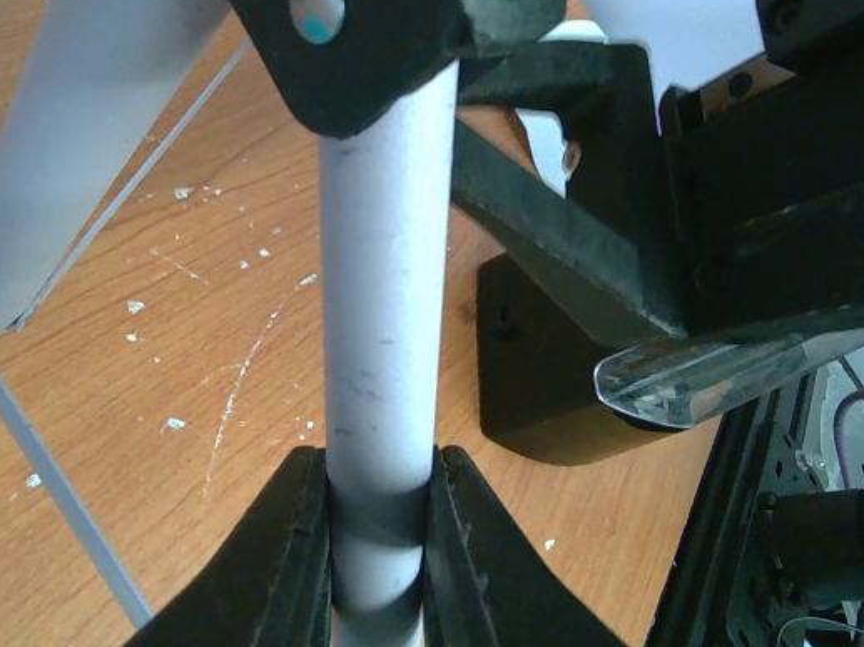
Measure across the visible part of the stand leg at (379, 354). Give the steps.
Real size ≈ 1.2 cm
Opposite edges: (327, 351), (438, 358)
Size in pixels = √((438 − 327)² + (358 − 351)²) = 111 px
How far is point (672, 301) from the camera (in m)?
0.131
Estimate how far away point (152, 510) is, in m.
0.224
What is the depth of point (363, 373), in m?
0.069
